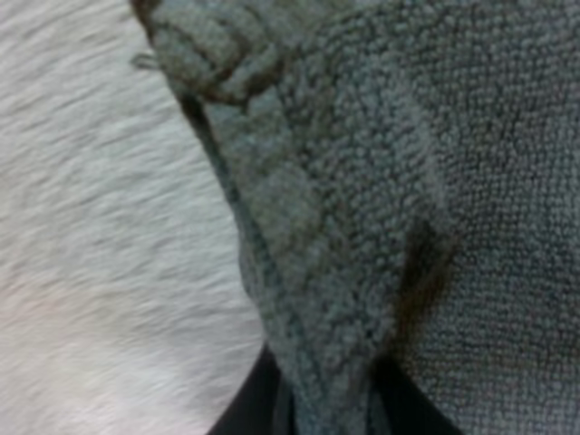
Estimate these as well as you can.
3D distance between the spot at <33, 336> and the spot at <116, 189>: 0.05 m
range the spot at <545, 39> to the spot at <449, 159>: 0.03 m
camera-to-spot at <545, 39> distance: 0.10 m
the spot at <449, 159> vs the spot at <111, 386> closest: the spot at <449, 159>
